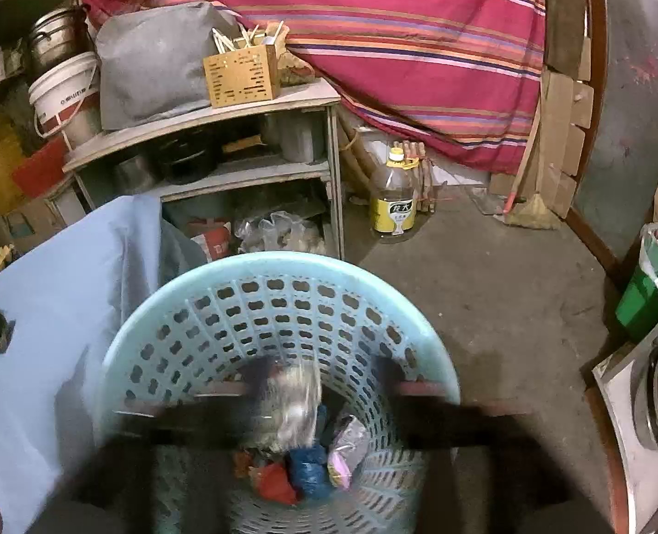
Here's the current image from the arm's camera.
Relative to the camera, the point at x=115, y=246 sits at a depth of 0.298m.
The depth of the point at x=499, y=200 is 1.191m.
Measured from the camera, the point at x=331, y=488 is 0.251m away.
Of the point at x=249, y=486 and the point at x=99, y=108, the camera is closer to the point at x=249, y=486.
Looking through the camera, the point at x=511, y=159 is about 1.080m away.
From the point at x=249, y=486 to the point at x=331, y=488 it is 0.092m.
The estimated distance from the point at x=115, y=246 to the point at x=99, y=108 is 0.790m.
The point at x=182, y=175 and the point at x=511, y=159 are 1.367m apart.
